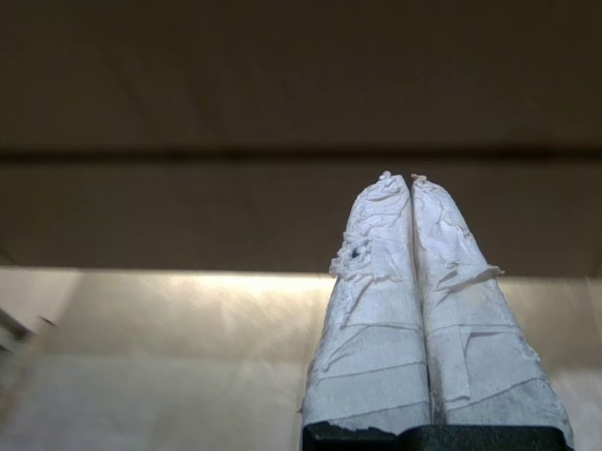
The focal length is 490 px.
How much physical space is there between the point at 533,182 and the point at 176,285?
77.5 centimetres

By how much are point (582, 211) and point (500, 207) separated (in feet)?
0.349

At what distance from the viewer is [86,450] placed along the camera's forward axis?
2.959ft

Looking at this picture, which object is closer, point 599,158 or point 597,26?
point 597,26

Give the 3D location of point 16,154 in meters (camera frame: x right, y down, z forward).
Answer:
(-0.365, -0.093, 0.682)

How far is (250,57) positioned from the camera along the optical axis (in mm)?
497

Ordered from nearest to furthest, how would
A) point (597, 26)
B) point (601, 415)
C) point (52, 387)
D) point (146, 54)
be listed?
point (597, 26) < point (146, 54) < point (601, 415) < point (52, 387)

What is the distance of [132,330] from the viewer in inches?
40.84

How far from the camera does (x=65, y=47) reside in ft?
1.730

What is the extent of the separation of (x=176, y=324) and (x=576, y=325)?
2.572 feet

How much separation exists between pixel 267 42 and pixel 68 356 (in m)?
0.816

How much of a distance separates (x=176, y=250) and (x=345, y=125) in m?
0.384

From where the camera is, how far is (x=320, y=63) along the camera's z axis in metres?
0.486

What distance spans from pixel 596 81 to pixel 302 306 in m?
0.679

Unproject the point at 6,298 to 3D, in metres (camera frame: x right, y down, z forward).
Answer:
(-0.536, 0.135, 0.973)

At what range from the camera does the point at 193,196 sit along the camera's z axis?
688mm

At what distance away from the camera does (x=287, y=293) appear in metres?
1.006

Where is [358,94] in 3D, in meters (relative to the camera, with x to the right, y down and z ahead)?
(0.062, -0.138, 0.508)

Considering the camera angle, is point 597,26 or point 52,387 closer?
point 597,26

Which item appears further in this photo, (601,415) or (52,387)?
(52,387)

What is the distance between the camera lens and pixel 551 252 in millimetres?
658

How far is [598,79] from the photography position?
1.440 ft

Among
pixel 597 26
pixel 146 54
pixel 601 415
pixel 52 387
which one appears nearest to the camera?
pixel 597 26
